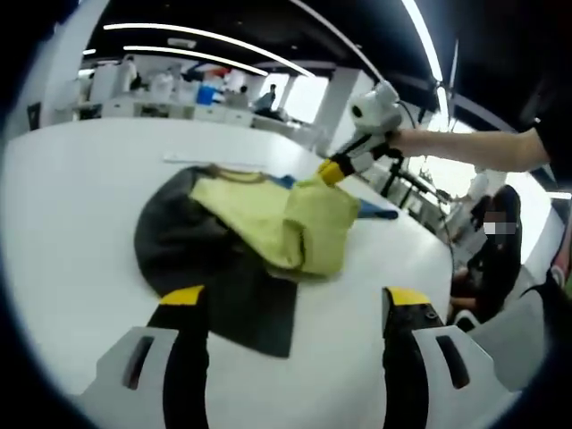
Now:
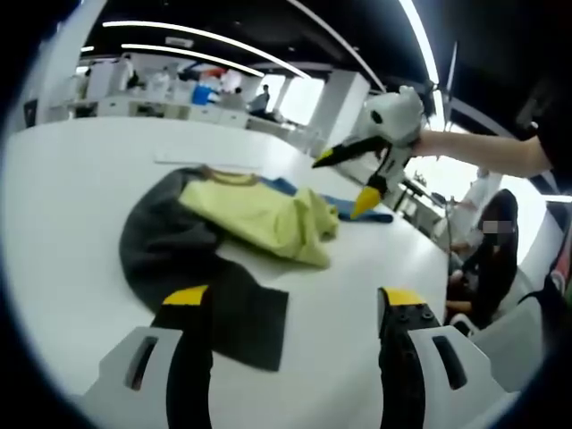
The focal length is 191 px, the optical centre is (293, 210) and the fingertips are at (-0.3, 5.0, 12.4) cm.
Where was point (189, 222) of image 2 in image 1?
[201, 217]
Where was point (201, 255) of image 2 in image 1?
[213, 247]
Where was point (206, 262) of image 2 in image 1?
[217, 254]
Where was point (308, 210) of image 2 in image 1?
[315, 206]
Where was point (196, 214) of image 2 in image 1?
[206, 210]
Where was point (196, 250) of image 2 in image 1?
[208, 243]
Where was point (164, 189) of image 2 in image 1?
[175, 186]
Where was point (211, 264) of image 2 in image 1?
[222, 255]
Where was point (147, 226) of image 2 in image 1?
[160, 221]
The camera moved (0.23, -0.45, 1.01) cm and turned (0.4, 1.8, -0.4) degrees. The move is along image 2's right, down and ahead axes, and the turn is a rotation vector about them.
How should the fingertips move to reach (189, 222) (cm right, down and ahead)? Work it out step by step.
In image 1: (201, 217)
Lens distortion: too large to triangulate
Depth by eye ≈ 19.0 cm
Right of the camera ≈ -11.6 cm
Down from the camera ≈ 1.3 cm
Offset = (right, down, depth) - fingertips = (-11.6, 1.3, 19.0) - (-0.3, 5.0, 12.4) = (-11.3, -3.7, 6.6) cm
Would the fingertips close on that exact spot? no
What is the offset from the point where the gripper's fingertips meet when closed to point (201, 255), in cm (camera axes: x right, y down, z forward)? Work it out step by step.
In image 1: (213, 247)
Lens distortion: small
Without the rotation = (213, 247) rotated by (-0.4, -1.8, 0.4) degrees = (205, 248)
Parallax in y = 248 - 255 = -7 px, too small to triangulate
Depth by eye ≈ 16.8 cm
Right of the camera ≈ -9.0 cm
Down from the camera ≈ 4.4 cm
Offset = (right, down, depth) - fingertips = (-9.0, 4.4, 16.8) - (-0.3, 5.0, 12.4) = (-8.7, -0.6, 4.4) cm
Would the fingertips close on that exact spot? no
